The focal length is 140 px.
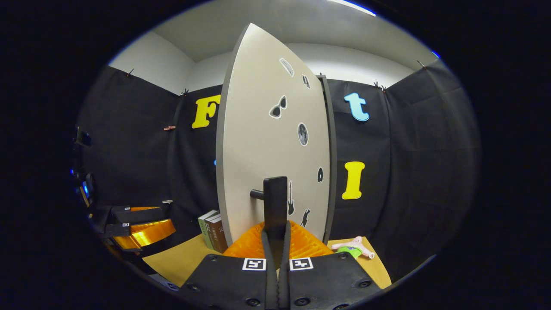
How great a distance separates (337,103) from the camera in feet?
2.616

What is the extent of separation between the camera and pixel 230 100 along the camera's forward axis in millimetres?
117

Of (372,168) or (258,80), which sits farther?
(372,168)

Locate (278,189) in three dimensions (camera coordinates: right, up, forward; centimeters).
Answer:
(0.2, -3.2, 12.3)

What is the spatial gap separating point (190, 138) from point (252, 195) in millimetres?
956

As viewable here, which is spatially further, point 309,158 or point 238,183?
point 309,158

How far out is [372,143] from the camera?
0.762 m

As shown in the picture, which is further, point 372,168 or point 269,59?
point 372,168

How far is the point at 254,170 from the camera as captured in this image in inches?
5.56

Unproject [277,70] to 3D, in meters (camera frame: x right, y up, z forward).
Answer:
(0.001, 0.163, 0.183)

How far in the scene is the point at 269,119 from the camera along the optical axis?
0.538 ft

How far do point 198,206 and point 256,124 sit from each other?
39.19 inches

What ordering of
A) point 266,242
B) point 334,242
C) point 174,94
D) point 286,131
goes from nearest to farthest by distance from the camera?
point 266,242 → point 286,131 → point 334,242 → point 174,94

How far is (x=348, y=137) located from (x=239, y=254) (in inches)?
35.22

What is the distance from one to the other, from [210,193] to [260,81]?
887mm

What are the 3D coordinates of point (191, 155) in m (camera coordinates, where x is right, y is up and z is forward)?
(-0.607, 0.024, 0.847)

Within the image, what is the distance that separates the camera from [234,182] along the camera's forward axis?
12.0 cm

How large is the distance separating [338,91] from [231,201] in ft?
3.362

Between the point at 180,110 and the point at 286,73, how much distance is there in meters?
1.080

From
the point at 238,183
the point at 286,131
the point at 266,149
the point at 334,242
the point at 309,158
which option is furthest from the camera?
the point at 334,242

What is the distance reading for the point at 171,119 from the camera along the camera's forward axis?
0.856 meters

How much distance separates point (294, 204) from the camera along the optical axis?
20.6cm

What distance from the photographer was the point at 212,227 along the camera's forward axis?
0.499m
